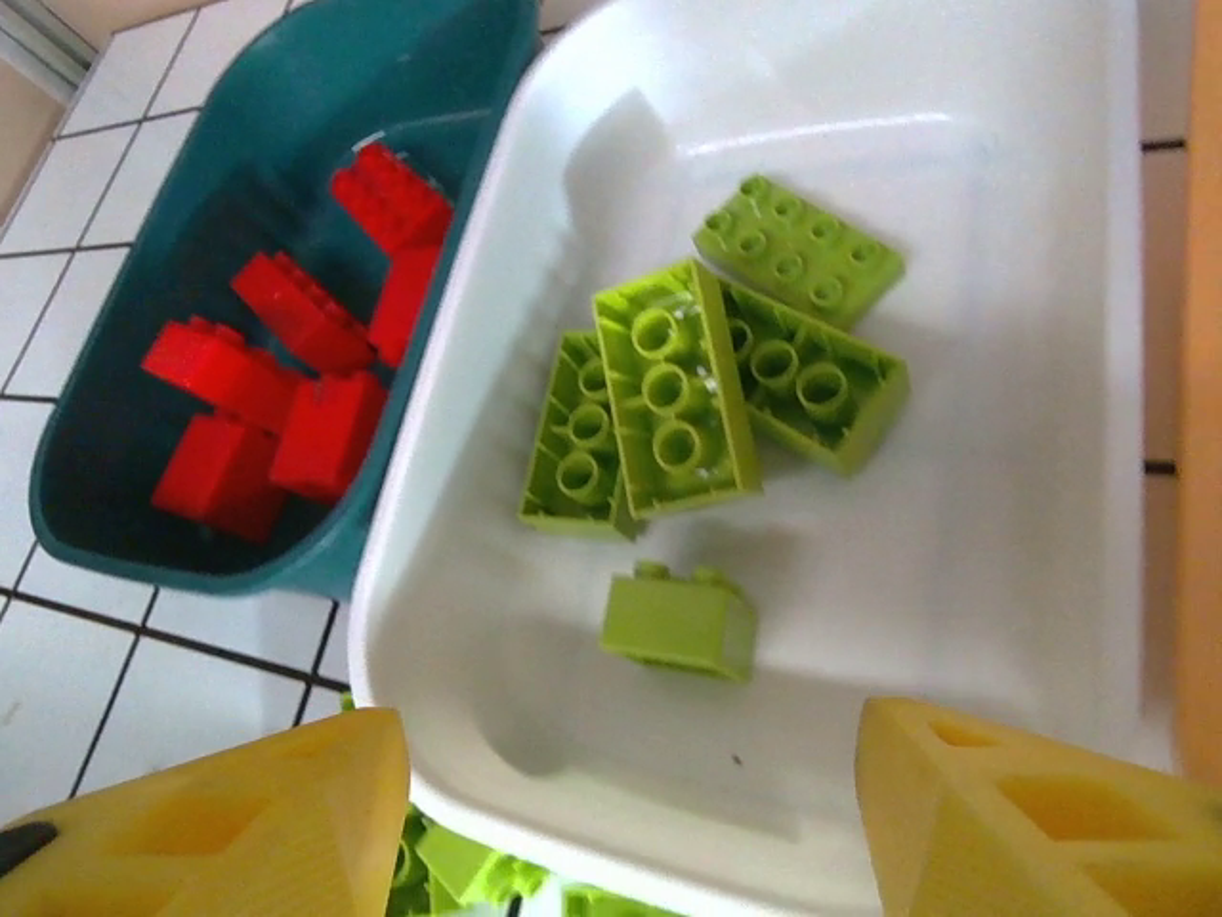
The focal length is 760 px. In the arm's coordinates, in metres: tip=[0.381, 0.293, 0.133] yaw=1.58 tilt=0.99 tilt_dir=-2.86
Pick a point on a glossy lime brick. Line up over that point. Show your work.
Glossy lime brick: pixel (770, 237)
Going straight down, the gripper lands at: (807, 796)
Gap right in the image ≈ 0.013 m, after correcting for the viewing angle (in raw pixels, the point is left of the landing spot)
Gap up in the image ≈ 0.163 m
Image right, in the arm's axes = (cos(yaw), sin(yaw)) = (cos(1.58), sin(1.58)) = (-0.009, 1.000)
Image up, in the arm's axes = (-sin(yaw), cos(yaw)) = (-1.000, -0.009)
Move = gap right · image right + gap up · image up = 0.013 · (-0.009, 1.000) + 0.163 · (-1.000, -0.009) = (-0.163, 0.012) m
Goal = tip + move = (0.381, 0.293) + (-0.163, 0.012) = (0.218, 0.305) m
Distance to move = √((-0.163)² + 0.012²) = 0.163 m
Lined up to begin with (within 0.02 m)? 0.163 ≥ 0.02, so no
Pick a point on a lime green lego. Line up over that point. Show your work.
Lime green lego: pixel (694, 625)
Going straight down, the gripper lands at: (807, 796)
Gap right in the image ≈ -0.017 m
Gap up in the image ≈ 0.037 m
Image right, in the arm's axes = (cos(yaw), sin(yaw)) = (cos(1.58), sin(1.58)) = (-0.009, 1.000)
Image up, in the arm's axes = (-sin(yaw), cos(yaw)) = (-1.000, -0.009)
Move = gap right · image right + gap up · image up = -0.017 · (-0.009, 1.000) + 0.037 · (-1.000, -0.009) = (-0.037, -0.017) m
Goal = tip + move = (0.381, 0.293) + (-0.037, -0.017) = (0.344, 0.276) m
Distance to move = √((-0.037)² + (-0.017)²) = 0.041 m
Lined up to begin with (within 0.02 m)? 0.041 ≥ 0.02, so no
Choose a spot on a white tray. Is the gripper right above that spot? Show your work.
White tray: pixel (965, 574)
Going straight down, the gripper lands at: (807, 796)
Gap right in the image ≈ 0.047 m
Gap up in the image ≈ 0.050 m
Image right, in the arm's axes = (cos(yaw), sin(yaw)) = (cos(1.58), sin(1.58)) = (-0.009, 1.000)
Image up, in the arm's axes = (-sin(yaw), cos(yaw)) = (-1.000, -0.009)
Move = gap right · image right + gap up · image up = 0.047 · (-0.009, 1.000) + 0.050 · (-1.000, -0.009) = (-0.050, 0.047) m
Goal = tip + move = (0.381, 0.293) + (-0.050, 0.047) = (0.331, 0.340) m
Distance to move = √((-0.050)² + 0.047²) = 0.069 m
Lined up (within 0.02 m)? 0.069 ≥ 0.02, so no
